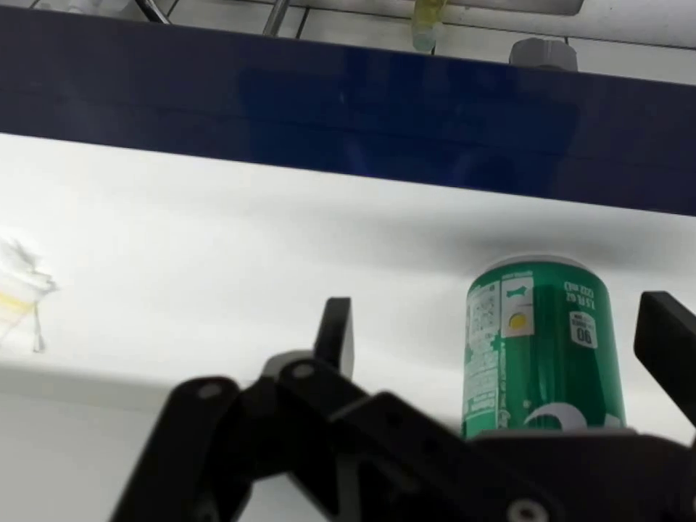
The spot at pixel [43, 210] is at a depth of 232 millimeters.
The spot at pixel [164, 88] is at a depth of 209 millimeters.
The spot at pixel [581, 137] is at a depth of 191 millimeters.
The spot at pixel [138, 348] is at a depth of 346 millimeters.
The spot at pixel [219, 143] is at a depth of 192 millimeters.
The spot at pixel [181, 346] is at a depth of 333 millimeters.
